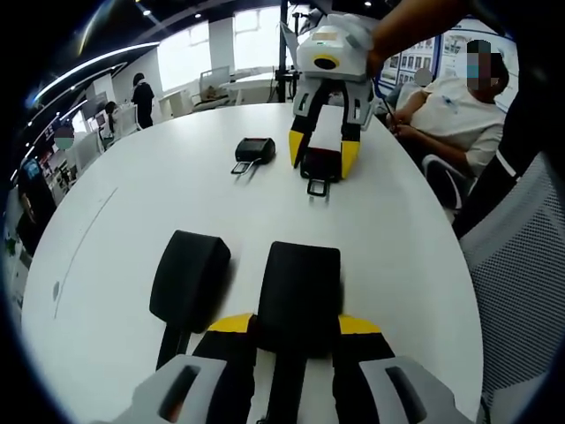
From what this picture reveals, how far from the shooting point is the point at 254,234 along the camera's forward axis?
174mm

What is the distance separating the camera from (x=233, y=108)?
539 millimetres

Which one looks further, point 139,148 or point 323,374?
point 139,148

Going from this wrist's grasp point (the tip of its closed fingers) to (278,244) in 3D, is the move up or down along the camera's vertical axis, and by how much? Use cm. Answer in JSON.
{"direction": "up", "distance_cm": 4.6}

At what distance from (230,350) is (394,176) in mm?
287

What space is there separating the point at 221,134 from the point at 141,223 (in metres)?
0.261

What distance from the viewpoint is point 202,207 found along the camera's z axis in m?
0.200

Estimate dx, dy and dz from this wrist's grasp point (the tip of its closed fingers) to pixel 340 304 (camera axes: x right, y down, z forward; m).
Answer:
(0.034, 0.000, 0.015)

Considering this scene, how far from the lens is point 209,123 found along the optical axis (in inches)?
16.81

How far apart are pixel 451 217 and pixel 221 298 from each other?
97.3 cm

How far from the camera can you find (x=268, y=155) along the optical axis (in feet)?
0.835

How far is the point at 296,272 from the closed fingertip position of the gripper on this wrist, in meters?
0.030

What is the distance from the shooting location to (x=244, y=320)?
0.311 ft

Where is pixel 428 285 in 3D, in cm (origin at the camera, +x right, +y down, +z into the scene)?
(13.0, 5.5, 13.4)

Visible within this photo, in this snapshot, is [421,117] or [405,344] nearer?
[405,344]

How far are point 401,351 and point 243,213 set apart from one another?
7.71 inches

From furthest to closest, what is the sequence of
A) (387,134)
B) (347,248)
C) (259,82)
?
(259,82)
(387,134)
(347,248)

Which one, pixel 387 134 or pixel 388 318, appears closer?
pixel 388 318

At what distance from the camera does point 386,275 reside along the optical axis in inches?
5.71

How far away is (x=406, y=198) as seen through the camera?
0.213m

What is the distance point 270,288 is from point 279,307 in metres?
0.014

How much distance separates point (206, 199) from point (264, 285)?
14.6 cm

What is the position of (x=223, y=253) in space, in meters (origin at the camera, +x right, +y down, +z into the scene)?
(-0.054, 0.022, 0.142)

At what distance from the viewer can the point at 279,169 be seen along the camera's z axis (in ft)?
0.811

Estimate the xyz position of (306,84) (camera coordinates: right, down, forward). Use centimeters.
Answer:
(2.1, -18.9, 19.4)

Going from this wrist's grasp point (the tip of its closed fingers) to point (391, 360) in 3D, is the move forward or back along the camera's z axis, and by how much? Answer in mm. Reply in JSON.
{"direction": "back", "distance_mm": 62}

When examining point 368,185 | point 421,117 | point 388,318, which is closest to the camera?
point 388,318
